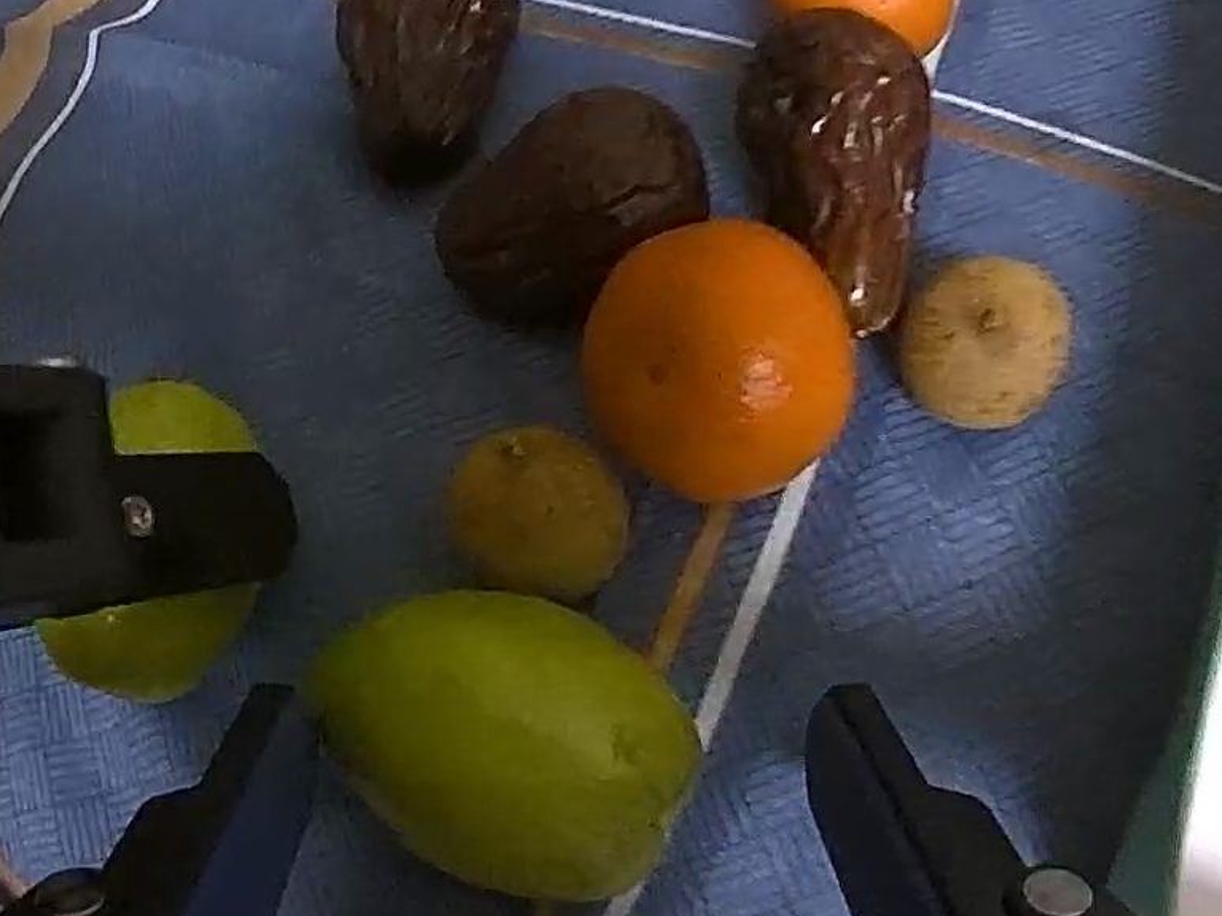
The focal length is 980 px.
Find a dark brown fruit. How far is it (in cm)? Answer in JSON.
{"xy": [571, 203], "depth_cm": 14.3}
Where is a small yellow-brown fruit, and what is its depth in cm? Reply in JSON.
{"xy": [539, 513], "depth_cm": 13.0}
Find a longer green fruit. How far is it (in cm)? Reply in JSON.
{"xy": [504, 744], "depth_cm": 10.8}
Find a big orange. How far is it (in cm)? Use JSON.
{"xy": [719, 362], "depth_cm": 12.2}
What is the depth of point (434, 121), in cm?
16.9
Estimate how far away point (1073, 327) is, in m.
0.141
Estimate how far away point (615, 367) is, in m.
0.129
